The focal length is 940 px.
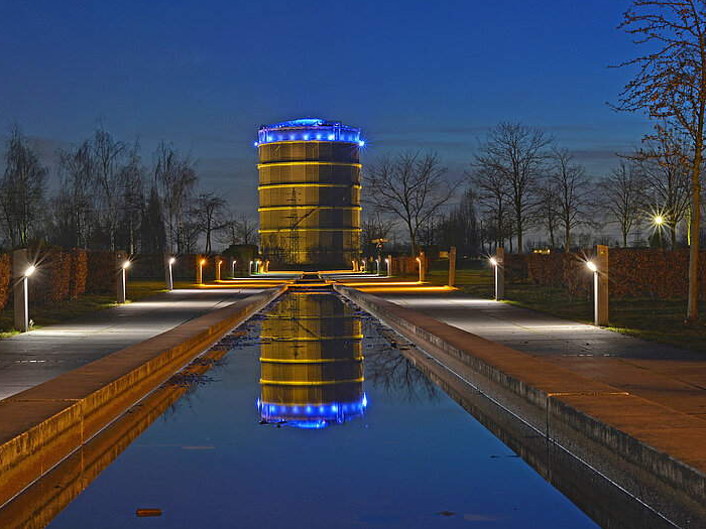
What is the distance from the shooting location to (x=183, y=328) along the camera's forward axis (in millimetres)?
16730

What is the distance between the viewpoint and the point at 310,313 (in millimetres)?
25646

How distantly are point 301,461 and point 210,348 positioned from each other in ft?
30.1

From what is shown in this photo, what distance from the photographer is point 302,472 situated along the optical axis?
294 inches

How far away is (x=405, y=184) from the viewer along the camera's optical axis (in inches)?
2728

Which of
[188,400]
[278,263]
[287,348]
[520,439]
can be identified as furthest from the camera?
[278,263]

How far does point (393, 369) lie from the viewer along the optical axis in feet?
45.2

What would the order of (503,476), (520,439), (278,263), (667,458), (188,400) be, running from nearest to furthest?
1. (667,458)
2. (503,476)
3. (520,439)
4. (188,400)
5. (278,263)

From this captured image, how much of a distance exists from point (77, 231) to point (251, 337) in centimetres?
5120

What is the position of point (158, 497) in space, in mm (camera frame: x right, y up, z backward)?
(-1381, -1655, -6764)

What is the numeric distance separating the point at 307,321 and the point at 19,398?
1379 cm

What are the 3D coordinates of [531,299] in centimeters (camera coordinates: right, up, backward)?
(528, -104, -2794)

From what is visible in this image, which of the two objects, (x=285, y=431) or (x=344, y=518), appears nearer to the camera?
(x=344, y=518)

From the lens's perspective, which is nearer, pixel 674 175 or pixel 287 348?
pixel 287 348

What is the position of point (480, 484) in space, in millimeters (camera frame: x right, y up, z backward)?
(961, -1654, -7148)

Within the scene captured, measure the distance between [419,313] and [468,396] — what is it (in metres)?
9.99

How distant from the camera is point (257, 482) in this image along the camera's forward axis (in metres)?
7.17

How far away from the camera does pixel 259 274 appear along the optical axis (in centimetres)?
6229

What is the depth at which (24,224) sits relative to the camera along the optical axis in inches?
2342

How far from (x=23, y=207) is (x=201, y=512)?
56589 millimetres

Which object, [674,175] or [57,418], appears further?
[674,175]

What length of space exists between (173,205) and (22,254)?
50.0 metres

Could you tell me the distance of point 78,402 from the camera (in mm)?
8687
